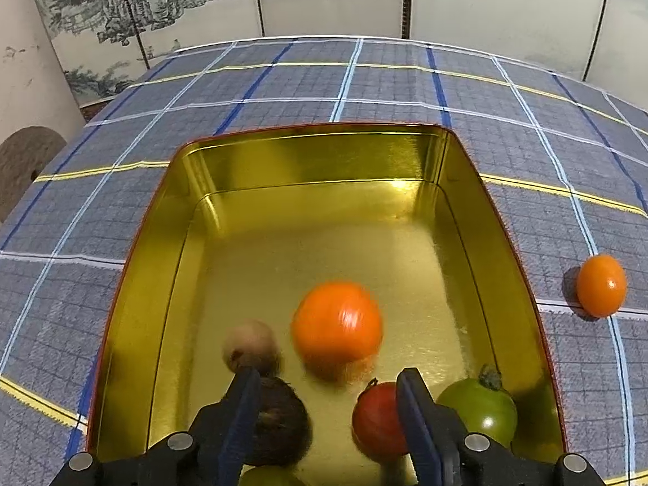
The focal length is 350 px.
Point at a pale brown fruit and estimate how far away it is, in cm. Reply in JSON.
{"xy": [250, 346], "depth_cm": 15.0}
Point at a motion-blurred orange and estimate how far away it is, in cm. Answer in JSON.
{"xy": [338, 329], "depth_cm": 13.4}
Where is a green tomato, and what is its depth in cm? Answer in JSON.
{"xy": [480, 408], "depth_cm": 11.8}
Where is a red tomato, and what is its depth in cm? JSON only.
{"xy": [379, 425], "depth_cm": 12.2}
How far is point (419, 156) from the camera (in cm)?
21.3
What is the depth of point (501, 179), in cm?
23.6
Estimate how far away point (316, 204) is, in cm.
22.4
